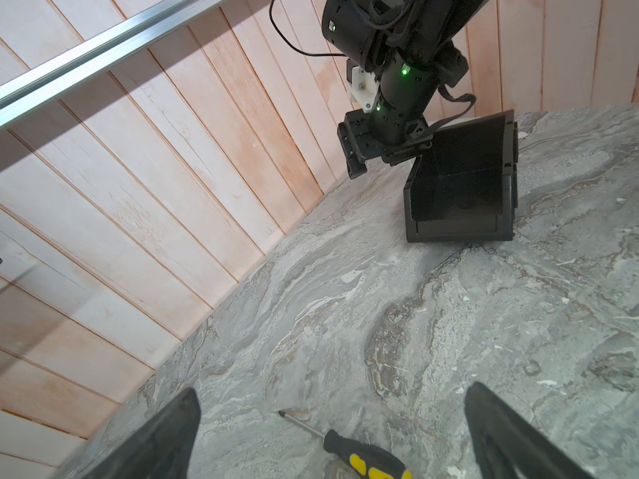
**Question:** Quick one: the point at <144, 99> or the point at <345, 177>, which is farther out from the camera?
**Answer:** point at <345, 177>

**Question:** In terms of depth, which comes first from the camera: the point at <277, 399> or the point at <137, 283>?
**Answer:** point at <277, 399>

**Question:** Distance between the point at <360, 277> and the point at <137, 283> please
Give it in centimeters. Leave out the unit.
**Answer:** 37.9

